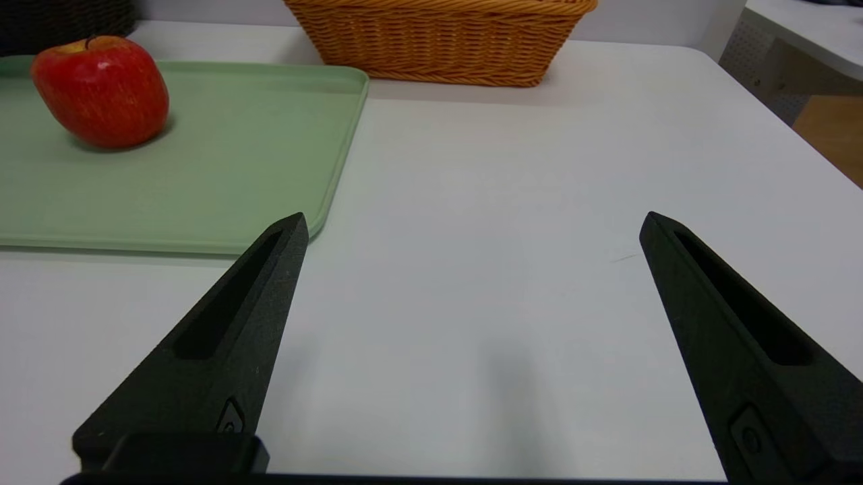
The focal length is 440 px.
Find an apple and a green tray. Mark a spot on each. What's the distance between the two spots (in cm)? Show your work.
Apple: pixel (97, 78), depth ≈ 29.6 cm
Green tray: pixel (184, 194), depth ≈ 29.9 cm
Gap in the image plane ≈ 9.8 cm
Depth gap = 29.9 - 29.6 = 0.3 cm
Total distance = √(gap in the image plane² + depth gap²) = √(9.8² + 0.3²) = 9.8 cm
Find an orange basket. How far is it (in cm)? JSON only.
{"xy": [487, 42], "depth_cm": 40.6}
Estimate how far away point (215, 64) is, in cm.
44.3
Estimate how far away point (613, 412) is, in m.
0.20
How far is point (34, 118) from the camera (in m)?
0.37
